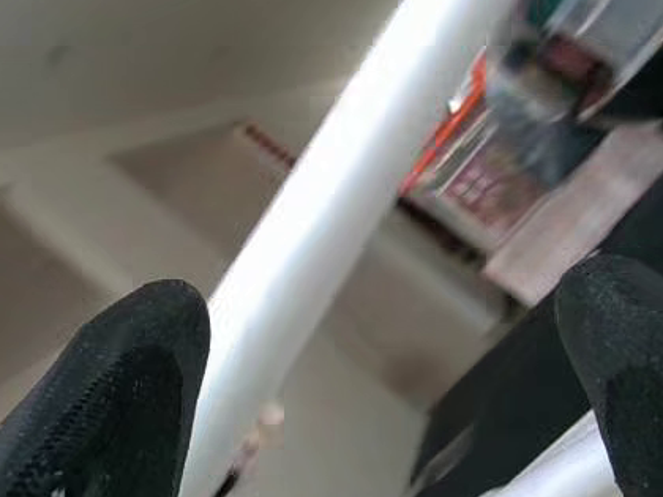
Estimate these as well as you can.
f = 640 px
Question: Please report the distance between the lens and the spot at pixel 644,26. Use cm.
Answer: 88.2 centimetres

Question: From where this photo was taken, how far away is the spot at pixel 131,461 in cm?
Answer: 7.2 centimetres

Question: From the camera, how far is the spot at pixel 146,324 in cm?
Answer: 8.0 centimetres

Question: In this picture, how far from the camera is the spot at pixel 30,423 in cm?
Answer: 6.3 centimetres

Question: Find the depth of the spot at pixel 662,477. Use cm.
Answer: 7.5 centimetres

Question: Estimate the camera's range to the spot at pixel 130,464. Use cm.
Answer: 7.1 centimetres

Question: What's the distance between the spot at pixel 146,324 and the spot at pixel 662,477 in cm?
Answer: 6.3 centimetres

